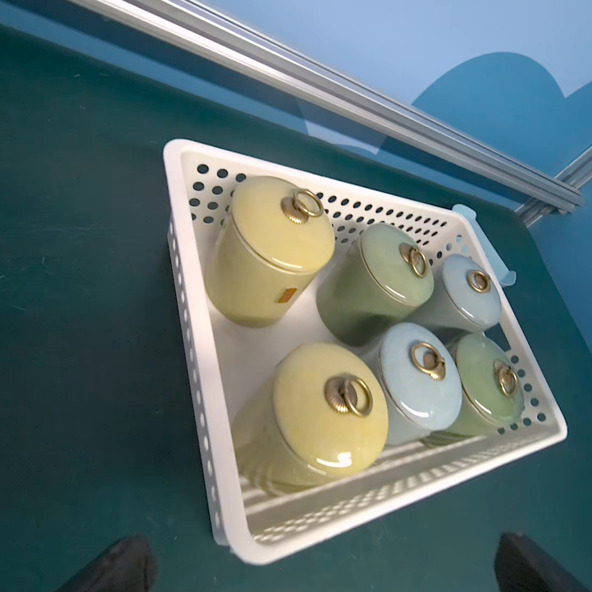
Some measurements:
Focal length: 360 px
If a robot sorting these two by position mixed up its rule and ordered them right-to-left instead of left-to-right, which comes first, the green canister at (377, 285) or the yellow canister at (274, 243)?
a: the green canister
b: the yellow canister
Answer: a
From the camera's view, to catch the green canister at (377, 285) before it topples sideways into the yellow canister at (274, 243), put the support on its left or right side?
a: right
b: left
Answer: b
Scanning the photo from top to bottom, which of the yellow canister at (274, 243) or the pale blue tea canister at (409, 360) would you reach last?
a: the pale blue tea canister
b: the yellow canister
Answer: a
